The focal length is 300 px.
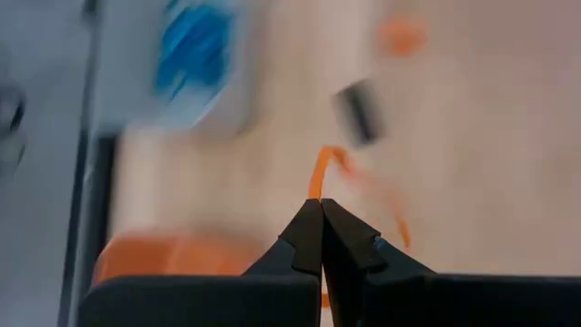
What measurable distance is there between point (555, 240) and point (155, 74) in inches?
16.88

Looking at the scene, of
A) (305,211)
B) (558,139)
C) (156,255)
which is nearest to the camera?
(305,211)

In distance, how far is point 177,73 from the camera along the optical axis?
34.4 cm

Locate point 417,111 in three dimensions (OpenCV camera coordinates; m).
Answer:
(0.118, -0.048, 0.276)

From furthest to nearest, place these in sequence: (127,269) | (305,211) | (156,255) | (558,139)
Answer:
(156,255)
(127,269)
(558,139)
(305,211)

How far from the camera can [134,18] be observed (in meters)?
0.332

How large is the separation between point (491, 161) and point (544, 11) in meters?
0.137

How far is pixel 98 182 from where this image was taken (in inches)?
14.20

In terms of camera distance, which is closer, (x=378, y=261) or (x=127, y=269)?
(x=378, y=261)

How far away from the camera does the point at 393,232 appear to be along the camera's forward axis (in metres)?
0.270

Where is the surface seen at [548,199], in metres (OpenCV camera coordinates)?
(0.208, 0.029, 0.237)

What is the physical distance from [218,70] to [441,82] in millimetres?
227

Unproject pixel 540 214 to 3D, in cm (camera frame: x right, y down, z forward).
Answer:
(20.3, 4.1, 23.7)

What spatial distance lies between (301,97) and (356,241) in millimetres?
256

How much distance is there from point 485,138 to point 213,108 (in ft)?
0.876

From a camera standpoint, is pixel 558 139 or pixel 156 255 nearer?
pixel 558 139

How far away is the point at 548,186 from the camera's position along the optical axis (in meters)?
0.238

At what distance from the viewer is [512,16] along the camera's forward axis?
0.262 metres

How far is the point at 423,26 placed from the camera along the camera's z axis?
284 millimetres

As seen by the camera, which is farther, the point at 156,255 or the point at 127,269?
the point at 156,255

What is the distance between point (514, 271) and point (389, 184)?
0.119 meters

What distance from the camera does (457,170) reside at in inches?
10.23

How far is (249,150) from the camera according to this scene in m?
0.323
